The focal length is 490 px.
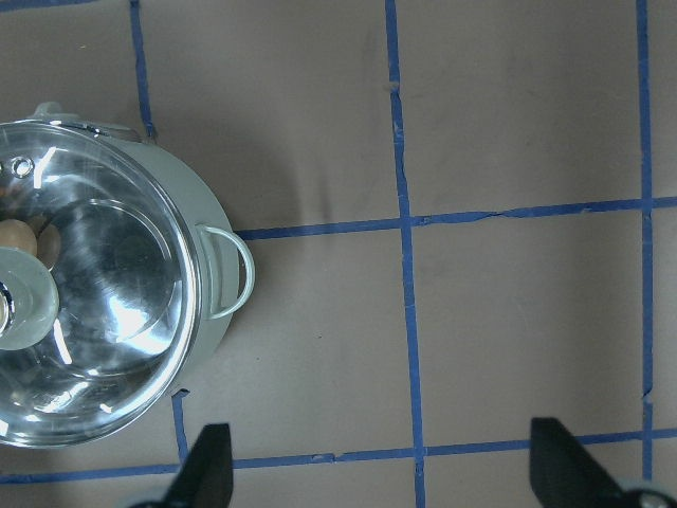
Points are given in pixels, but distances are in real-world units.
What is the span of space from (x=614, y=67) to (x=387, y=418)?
1.339ft

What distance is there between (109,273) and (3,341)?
14.6cm

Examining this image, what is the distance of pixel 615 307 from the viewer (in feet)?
1.594

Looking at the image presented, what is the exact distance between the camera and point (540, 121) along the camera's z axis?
0.469 m

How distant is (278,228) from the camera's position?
48.2cm

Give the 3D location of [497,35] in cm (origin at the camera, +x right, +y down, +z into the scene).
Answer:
(14.4, -20.3, 46.1)

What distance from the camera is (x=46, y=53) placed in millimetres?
467

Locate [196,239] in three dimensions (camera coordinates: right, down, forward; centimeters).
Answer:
(-11.0, -0.8, 36.0)

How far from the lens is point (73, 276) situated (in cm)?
44.9

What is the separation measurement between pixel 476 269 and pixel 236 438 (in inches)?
11.83

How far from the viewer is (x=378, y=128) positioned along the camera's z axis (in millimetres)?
471

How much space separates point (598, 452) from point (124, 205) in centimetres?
52.5

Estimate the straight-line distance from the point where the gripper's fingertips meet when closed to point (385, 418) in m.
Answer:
0.361

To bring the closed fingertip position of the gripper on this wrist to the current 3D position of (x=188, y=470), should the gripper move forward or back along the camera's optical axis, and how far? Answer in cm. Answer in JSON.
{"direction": "back", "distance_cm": 4.2}

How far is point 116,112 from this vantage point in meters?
0.472

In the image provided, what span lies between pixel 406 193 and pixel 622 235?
21.6cm

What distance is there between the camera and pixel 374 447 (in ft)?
1.657

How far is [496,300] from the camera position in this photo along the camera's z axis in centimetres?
48.7

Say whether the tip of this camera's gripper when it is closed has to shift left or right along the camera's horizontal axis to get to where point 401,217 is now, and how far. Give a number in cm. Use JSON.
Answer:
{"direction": "right", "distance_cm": 4.5}

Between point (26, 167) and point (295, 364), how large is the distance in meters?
0.292

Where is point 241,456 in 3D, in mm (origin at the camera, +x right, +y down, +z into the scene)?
(-107, 214, 508)

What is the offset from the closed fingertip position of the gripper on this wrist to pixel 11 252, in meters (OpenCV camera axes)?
(-0.228, -0.059, 0.157)
